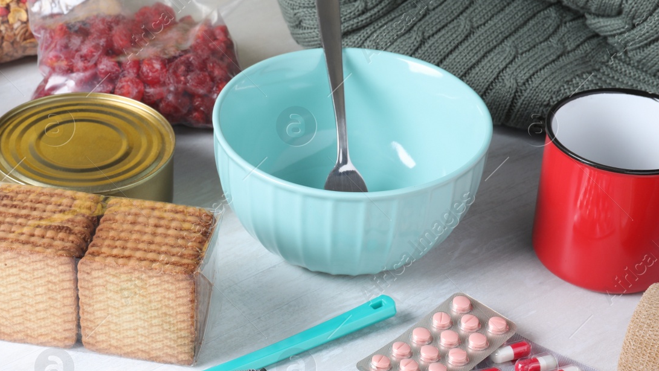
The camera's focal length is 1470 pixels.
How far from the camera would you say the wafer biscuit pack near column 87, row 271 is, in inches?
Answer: The wafer biscuit pack near column 87, row 271 has a depth from the camera of 27.0 in.
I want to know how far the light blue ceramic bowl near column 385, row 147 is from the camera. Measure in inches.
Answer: From where the picture was taken, the light blue ceramic bowl near column 385, row 147 is about 31.4 in away.
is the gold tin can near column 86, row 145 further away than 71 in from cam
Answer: No
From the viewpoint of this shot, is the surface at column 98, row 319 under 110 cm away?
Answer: Yes
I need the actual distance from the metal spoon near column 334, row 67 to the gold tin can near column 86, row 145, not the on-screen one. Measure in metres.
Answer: Taking depth into account, the metal spoon near column 334, row 67 and the gold tin can near column 86, row 145 are 0.140 m apart.
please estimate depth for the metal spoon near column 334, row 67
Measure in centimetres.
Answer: The estimated depth of the metal spoon near column 334, row 67 from the camera is 76.6 cm.
